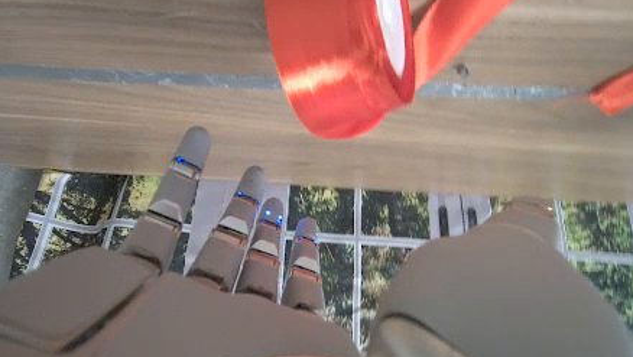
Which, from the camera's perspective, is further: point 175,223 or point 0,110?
point 0,110

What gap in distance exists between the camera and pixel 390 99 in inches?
6.26

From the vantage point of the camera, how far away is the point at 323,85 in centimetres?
15.7

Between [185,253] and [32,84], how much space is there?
0.27m

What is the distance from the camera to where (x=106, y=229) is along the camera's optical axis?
0.50m

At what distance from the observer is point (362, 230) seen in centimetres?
51.7

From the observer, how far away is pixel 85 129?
0.39m

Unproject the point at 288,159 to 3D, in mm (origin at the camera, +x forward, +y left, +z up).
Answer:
(447, 40, 22)

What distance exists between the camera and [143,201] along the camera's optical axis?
51.8cm

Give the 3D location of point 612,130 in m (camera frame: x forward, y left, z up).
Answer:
(0.349, -0.302, 0.043)

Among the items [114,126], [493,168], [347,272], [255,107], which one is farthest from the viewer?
[347,272]

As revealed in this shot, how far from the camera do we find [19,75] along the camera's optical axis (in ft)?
0.99

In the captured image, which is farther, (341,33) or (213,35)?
(213,35)

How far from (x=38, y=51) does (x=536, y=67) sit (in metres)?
0.40

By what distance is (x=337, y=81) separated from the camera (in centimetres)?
15.4

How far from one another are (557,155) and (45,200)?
74.1 centimetres

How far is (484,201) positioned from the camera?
21.46 inches

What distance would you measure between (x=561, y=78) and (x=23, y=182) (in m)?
0.75

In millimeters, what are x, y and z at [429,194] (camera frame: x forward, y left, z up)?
(545, -188, -27)

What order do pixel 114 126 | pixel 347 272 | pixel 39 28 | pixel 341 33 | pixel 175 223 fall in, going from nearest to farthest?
pixel 175 223
pixel 341 33
pixel 39 28
pixel 114 126
pixel 347 272

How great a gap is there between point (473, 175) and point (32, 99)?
541 millimetres

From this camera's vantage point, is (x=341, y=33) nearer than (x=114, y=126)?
Yes

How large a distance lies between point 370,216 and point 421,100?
0.812 ft
